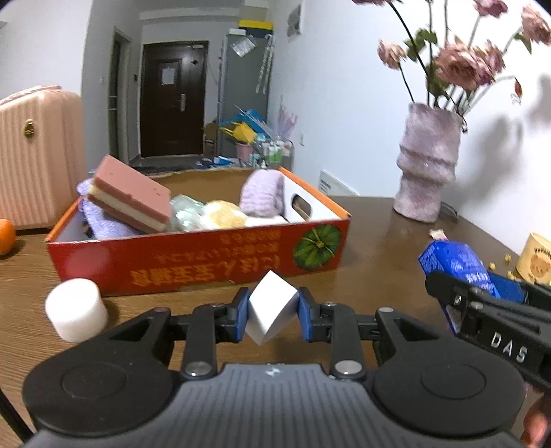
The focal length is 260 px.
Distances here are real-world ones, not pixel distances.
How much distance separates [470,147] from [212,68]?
4.53 meters

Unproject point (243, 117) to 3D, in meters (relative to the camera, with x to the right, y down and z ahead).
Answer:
(-0.314, -1.133, 2.419)

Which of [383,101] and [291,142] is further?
[291,142]

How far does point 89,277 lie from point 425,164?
0.56m

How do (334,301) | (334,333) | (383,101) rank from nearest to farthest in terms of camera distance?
1. (334,333)
2. (334,301)
3. (383,101)

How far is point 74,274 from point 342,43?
1.51 meters

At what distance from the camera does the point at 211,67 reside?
3.82 m

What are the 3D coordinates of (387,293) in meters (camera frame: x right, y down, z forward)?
(0.133, 0.075, 0.277)

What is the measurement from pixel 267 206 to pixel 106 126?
332.2cm

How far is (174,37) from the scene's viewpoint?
333.1cm

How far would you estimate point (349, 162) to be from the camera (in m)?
1.20

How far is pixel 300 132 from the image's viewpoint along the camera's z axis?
1.80 metres

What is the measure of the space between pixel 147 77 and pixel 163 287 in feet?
15.81

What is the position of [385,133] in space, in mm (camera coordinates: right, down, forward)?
(444, -386, 913)

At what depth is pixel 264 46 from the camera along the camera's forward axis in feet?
7.82

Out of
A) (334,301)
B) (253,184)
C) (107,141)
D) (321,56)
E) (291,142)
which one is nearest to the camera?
(334,301)

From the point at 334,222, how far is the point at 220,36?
15.837 feet

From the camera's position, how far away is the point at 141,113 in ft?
12.61

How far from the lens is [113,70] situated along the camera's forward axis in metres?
2.59

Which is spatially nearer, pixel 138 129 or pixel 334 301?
pixel 334 301

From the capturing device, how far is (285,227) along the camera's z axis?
0.844 feet

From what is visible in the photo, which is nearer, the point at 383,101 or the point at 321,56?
the point at 383,101

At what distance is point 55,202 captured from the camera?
1.002 feet
